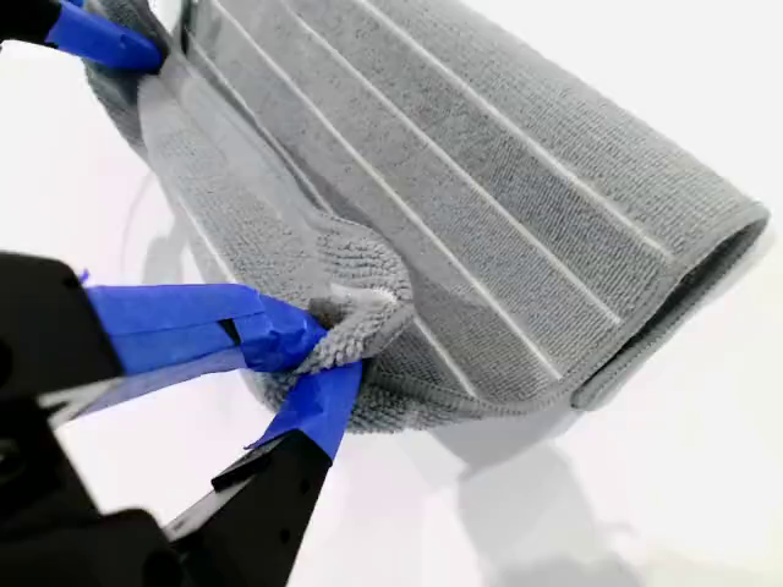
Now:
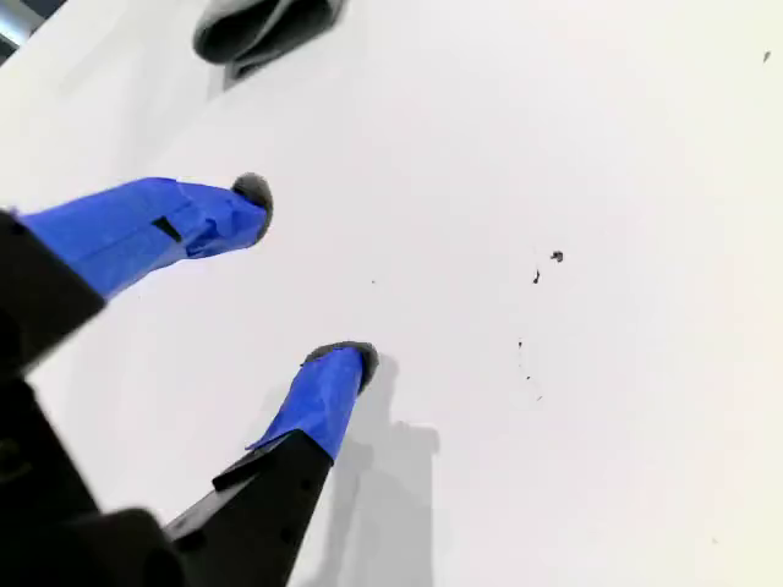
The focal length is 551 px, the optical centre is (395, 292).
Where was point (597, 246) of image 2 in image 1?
out of view
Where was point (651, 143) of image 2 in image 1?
out of view
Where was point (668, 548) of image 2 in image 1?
out of view
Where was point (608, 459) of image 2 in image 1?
out of view
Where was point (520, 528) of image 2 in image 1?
out of view
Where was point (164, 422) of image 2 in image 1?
[389, 545]
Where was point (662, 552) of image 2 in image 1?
out of view
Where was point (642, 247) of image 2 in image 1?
out of view
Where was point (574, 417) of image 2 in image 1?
out of view
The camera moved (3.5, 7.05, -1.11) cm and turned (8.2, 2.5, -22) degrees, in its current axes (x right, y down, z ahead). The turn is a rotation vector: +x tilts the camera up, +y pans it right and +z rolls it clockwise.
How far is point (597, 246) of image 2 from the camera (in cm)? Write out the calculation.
Same point in image 1: out of view, so can't triangulate
Depth ≈ 14.6 cm
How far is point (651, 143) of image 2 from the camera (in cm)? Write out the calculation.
Same point in image 1: out of view, so can't triangulate
Depth ≈ 14.5 cm
